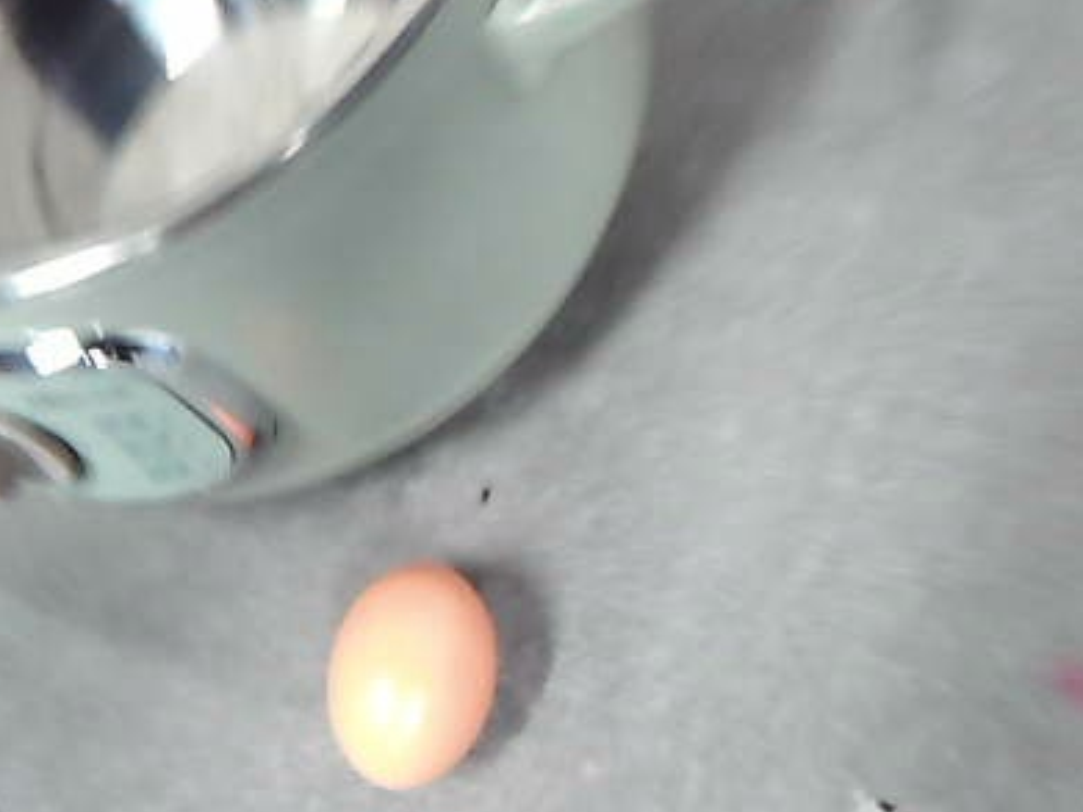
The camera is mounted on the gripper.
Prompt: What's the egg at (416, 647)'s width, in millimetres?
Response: approx. 43 millimetres

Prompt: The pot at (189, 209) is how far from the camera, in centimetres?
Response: approx. 24.5 centimetres

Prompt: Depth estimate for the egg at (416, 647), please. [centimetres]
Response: approx. 31.1 centimetres

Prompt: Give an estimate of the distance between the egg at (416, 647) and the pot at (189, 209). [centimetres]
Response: approx. 11.9 centimetres

